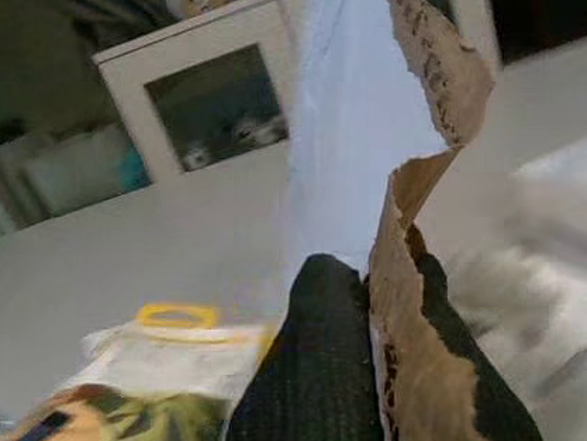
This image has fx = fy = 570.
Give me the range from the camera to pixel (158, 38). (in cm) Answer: Around 103.4cm
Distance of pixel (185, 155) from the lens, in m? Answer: Around 1.163m
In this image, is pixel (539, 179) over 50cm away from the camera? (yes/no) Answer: No
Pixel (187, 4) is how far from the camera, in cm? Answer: Around 124.1cm
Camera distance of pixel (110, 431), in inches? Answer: Around 8.6in
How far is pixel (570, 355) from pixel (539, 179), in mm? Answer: Around 132mm
